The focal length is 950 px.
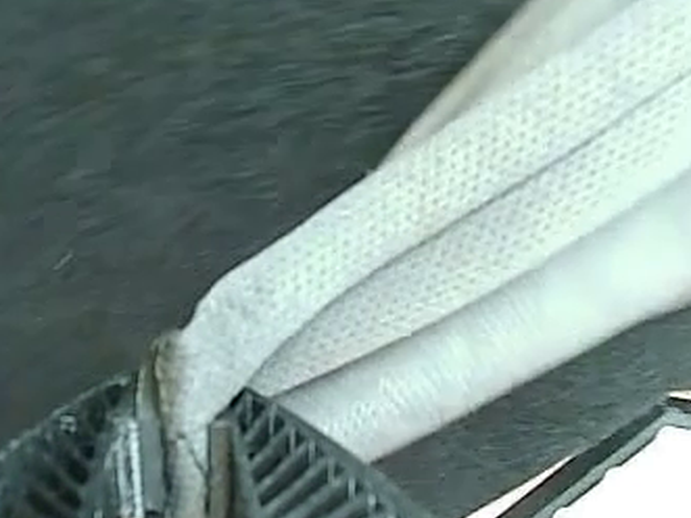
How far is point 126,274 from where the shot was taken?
0.518ft

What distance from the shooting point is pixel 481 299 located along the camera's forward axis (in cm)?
15.2

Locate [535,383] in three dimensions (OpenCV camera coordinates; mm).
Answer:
(36, 24, 189)

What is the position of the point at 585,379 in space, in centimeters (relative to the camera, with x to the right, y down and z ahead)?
(4.7, 2.3, 19.2)

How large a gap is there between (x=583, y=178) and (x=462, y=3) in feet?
0.110

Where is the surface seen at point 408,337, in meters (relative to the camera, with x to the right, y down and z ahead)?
(0.010, 0.012, 0.150)

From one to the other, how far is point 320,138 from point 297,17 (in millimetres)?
21

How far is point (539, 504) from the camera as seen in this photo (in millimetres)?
205

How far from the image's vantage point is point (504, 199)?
0.141 metres

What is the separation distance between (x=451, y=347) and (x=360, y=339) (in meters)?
0.018

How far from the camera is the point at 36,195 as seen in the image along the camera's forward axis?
5.80 inches

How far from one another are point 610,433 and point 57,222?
12.1cm

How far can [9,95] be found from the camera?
139mm

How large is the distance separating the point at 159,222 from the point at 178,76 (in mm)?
25

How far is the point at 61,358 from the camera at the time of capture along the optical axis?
0.163 metres

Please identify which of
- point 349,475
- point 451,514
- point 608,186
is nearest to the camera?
point 349,475

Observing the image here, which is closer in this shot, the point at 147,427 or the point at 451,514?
the point at 147,427

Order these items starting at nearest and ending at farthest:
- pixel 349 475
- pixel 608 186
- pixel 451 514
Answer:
pixel 349 475 < pixel 608 186 < pixel 451 514

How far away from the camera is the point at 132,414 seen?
0.120 meters

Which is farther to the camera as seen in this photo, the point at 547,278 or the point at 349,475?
the point at 547,278

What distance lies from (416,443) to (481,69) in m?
0.076

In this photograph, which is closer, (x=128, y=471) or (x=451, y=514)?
(x=128, y=471)

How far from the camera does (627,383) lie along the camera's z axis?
19.6 cm
